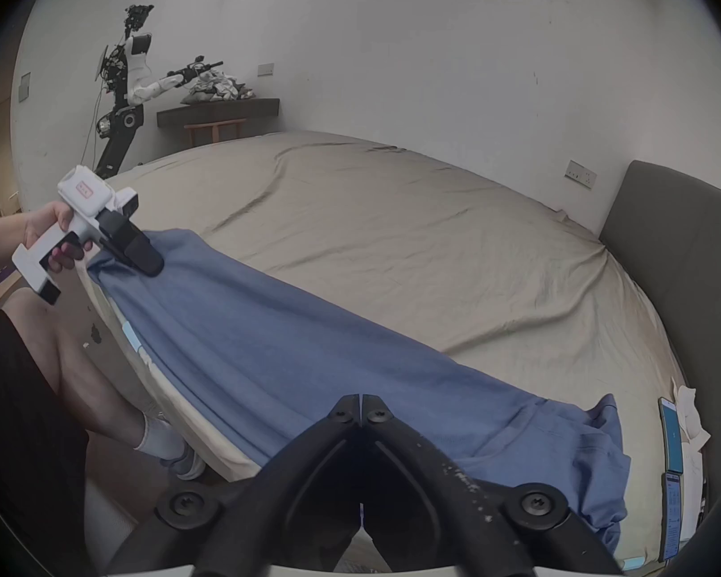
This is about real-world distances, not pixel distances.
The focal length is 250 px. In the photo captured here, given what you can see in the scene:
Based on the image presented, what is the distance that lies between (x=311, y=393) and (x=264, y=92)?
85.67 inches

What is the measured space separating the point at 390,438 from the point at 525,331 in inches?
12.91

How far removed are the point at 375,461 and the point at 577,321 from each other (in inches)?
18.74

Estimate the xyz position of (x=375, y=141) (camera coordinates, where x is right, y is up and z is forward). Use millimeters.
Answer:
(86, 896, 1377)

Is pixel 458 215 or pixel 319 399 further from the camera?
pixel 458 215

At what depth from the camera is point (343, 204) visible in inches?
21.25

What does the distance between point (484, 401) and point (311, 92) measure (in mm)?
1883

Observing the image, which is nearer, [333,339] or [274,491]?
[274,491]

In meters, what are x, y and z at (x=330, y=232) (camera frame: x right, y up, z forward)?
(-0.052, 0.098, 0.432)

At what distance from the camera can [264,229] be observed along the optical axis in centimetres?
41.3

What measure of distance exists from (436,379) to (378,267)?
0.662ft

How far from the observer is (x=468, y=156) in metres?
1.180

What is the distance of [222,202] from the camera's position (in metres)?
0.490

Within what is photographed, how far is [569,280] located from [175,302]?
2.407ft

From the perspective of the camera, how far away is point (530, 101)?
846 mm

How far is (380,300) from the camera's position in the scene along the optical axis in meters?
0.317

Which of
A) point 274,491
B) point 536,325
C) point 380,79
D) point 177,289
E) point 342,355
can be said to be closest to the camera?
point 274,491

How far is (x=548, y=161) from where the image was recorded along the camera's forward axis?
3.179 feet

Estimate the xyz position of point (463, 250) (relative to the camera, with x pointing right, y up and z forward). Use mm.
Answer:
(199, 74, 459)

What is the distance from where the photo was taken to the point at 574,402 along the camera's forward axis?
0.723ft

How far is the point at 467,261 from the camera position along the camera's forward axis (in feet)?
1.406

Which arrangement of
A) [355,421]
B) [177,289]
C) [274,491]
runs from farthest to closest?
[177,289] → [355,421] → [274,491]
